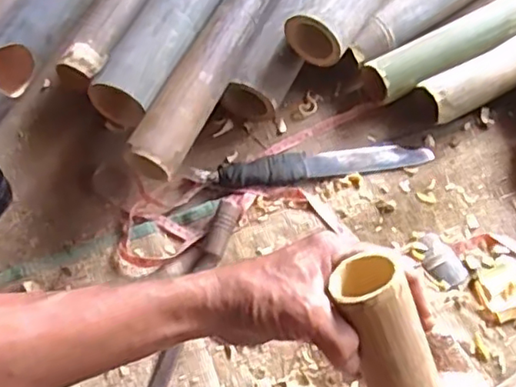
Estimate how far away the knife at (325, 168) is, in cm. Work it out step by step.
Opposite edges: (217, 177), (433, 153)
Physical span across the line of sight ≈ 25.8 cm
Span in the image = √((433 - 217)² + (177 - 153)²) = 217 px
Focal length ≈ 600 px
Depth = focal length × physical span / span in the image = 600 × 25.8 / 217 = 71.3 cm
